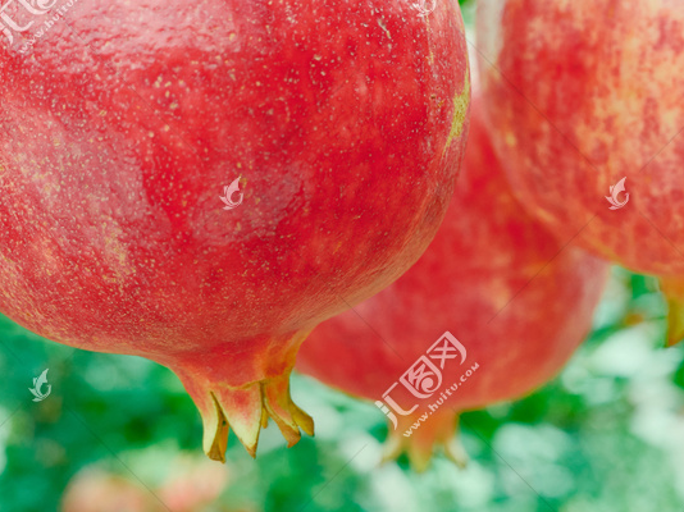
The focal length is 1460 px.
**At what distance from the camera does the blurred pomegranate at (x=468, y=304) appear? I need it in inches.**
Depth: 13.9in.

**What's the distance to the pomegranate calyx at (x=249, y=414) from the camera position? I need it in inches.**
The depth is 11.2in.

